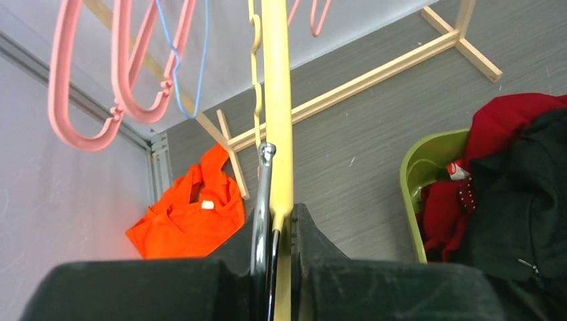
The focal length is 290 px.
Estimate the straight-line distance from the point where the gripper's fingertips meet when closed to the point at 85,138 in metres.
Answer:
0.270

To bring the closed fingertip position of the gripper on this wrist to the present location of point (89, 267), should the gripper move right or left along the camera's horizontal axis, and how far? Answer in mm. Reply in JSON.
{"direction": "left", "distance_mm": 20}

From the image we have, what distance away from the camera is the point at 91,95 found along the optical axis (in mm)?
694

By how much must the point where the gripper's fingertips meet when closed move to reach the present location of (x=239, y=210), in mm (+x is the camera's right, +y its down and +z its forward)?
(-91, 86, 469)

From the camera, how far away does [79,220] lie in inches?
21.54

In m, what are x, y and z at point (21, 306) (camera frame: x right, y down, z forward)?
(-0.364, 0.201, 0.399)

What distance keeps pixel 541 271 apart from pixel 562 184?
0.350 feet

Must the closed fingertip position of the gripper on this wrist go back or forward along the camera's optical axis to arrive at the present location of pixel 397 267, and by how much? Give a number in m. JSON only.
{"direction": "back", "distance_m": 0.116}

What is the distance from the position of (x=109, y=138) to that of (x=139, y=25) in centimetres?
36.6

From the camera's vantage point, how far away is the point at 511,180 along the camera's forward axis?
33.7cm

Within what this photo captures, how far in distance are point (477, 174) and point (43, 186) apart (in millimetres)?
716

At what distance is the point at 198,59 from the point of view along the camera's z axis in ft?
2.312

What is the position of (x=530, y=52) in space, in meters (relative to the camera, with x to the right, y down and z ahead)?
(0.532, -0.237, 0.615)

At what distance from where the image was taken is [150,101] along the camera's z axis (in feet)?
2.482

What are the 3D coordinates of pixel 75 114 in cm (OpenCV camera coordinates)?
(-47.9, -11.2, 65.8)

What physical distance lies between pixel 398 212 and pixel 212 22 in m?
0.566

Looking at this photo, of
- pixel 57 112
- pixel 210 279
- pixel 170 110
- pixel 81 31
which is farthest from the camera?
pixel 170 110

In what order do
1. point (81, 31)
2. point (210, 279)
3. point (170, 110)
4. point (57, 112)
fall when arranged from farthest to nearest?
point (170, 110) → point (81, 31) → point (57, 112) → point (210, 279)

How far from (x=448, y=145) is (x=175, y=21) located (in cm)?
58.4

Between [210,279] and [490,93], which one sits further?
[490,93]

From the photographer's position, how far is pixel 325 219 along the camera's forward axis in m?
0.586

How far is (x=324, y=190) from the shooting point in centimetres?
61.4

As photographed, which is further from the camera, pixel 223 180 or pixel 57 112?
pixel 223 180

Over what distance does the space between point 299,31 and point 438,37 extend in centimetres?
34.4

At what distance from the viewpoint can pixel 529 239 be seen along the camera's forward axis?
30.2cm

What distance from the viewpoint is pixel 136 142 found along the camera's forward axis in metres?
0.830

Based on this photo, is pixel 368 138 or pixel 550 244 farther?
pixel 368 138
